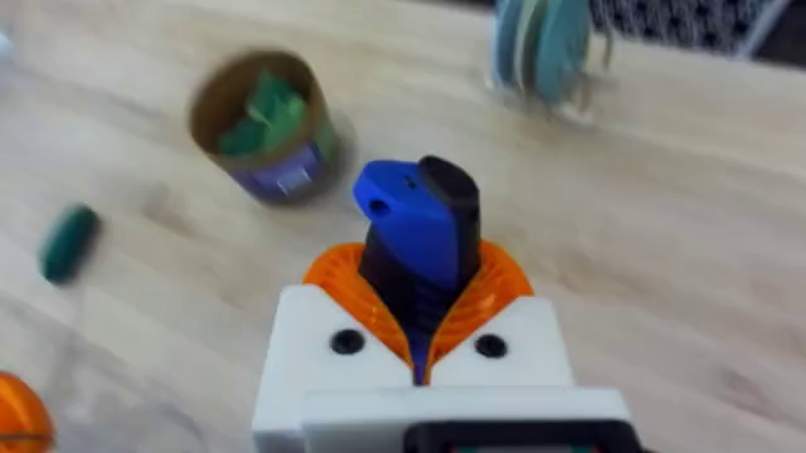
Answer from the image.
Camera-to-bucket range in centimeters?

45.2

How long is the dark green vegetable from one end to the other in centimeters?

9.1

what is distance between the dark green vegetable at (67,242) and the bucket at (271,126)
Answer in centimeters.

27.9

How far does the camera sit from the plate rack in centimeters?

50.3

